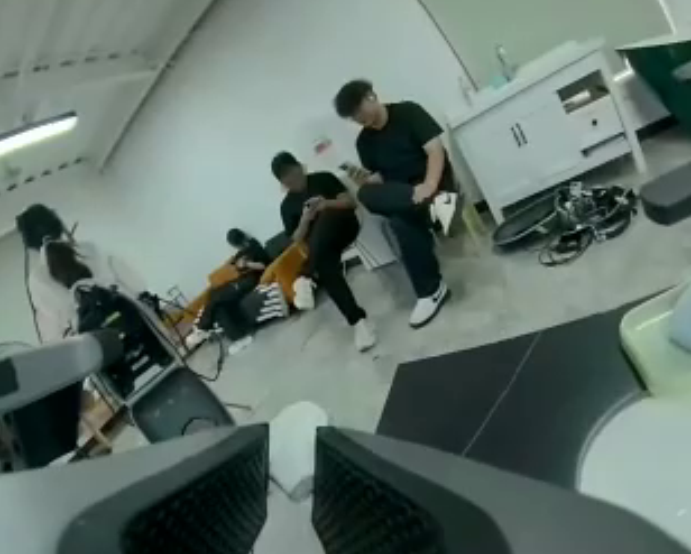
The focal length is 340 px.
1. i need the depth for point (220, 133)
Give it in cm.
284.7cm
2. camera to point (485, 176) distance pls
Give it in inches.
76.4in
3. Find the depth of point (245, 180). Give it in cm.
304.8cm
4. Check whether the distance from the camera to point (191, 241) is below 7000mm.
Yes
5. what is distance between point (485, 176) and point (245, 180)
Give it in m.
2.116m
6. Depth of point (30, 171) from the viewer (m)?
2.639m
